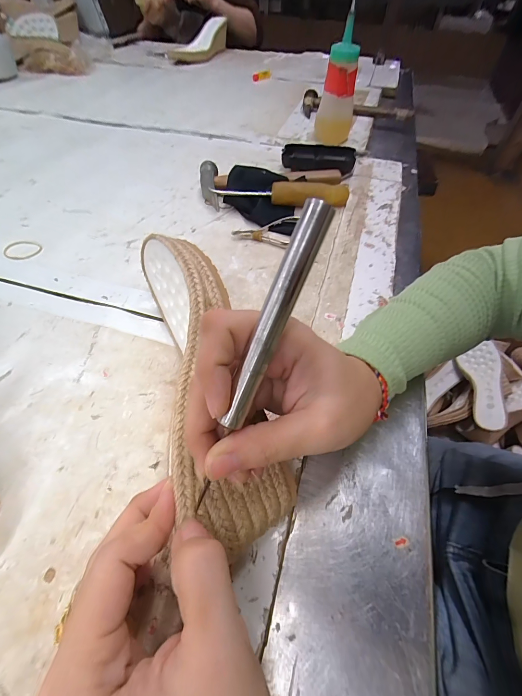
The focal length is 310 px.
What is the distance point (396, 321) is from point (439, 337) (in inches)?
1.35

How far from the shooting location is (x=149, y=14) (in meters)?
1.021

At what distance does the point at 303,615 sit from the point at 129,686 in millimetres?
114

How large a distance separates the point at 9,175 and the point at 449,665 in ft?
2.602

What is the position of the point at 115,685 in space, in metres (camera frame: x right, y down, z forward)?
(-0.048, 0.112, 0.102)

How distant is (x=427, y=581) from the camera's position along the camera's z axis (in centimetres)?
19.0

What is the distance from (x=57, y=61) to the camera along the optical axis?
770 millimetres

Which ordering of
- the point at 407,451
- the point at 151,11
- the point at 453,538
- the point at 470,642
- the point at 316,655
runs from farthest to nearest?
1. the point at 151,11
2. the point at 453,538
3. the point at 470,642
4. the point at 407,451
5. the point at 316,655

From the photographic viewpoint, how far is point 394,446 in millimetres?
241

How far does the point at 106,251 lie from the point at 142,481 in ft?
0.922

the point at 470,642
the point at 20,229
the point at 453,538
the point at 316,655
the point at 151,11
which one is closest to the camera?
the point at 316,655

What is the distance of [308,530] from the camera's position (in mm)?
207

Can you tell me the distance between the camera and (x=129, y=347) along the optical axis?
27.5 cm

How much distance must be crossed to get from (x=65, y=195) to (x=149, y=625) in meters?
0.499

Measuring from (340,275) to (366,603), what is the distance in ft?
0.914

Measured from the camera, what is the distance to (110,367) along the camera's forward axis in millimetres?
263

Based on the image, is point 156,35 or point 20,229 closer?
point 20,229

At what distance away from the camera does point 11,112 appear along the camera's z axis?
0.620 metres

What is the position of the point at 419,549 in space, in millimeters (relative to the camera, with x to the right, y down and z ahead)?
(103, 131, 200)

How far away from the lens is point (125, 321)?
0.977 ft

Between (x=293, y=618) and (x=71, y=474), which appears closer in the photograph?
(x=293, y=618)

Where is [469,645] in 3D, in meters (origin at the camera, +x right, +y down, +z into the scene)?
(0.182, 0.260, 0.269)

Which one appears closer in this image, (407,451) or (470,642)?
(407,451)
